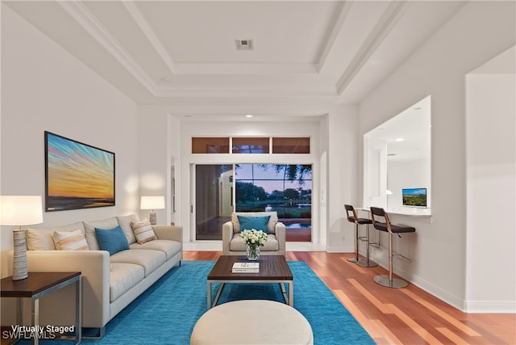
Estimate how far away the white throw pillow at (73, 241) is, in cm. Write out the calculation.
Opposite edges: (53, 240), (86, 240)
Real size: about 33.4 cm
Apparent size = 86 - 53 = 33 px
Focal length: about 300 px
Depth = focal length * real size / apparent size = 300 * 33.4 / 33 = 303.6 cm
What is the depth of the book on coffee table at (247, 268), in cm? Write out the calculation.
Opposite edges: (232, 267), (259, 267)
Real size: about 29.5 cm
Apparent size = 259 - 232 = 27 px
Depth = focal length * real size / apparent size = 300 * 29.5 / 27 = 327.8 cm
